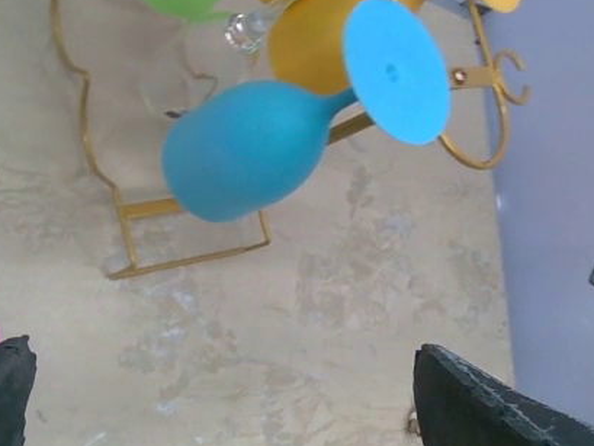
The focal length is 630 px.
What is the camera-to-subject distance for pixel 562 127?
3.152 ft

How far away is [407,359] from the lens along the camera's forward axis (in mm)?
772

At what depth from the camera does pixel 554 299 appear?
932 mm

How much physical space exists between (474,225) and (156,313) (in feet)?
1.720

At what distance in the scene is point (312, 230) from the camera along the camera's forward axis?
716 millimetres

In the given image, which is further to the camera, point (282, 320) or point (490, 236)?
point (490, 236)

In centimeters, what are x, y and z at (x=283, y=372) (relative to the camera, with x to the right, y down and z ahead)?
(-1.5, 15.7, 64.8)

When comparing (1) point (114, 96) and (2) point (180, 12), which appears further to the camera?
(1) point (114, 96)

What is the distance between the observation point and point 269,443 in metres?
0.619

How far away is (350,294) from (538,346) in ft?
1.232

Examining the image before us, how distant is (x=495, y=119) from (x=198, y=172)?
30.01 inches

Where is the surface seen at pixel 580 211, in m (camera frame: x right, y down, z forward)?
(0.405, -0.016, 0.921)

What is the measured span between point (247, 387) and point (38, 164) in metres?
0.290

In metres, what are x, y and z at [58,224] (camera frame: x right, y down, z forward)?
(-0.207, 0.001, 0.528)

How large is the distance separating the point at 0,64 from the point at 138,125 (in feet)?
0.435

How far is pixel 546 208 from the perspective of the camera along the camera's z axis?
3.151 feet

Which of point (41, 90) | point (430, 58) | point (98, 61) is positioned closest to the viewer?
point (430, 58)

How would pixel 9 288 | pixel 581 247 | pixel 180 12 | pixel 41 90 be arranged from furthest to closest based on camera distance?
pixel 581 247 → pixel 41 90 → pixel 9 288 → pixel 180 12

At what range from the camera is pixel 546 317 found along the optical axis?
0.936 meters

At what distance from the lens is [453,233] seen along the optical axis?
2.893 ft

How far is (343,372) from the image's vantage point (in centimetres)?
70.0

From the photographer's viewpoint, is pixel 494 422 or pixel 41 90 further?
pixel 41 90

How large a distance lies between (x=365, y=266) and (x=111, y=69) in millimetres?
367
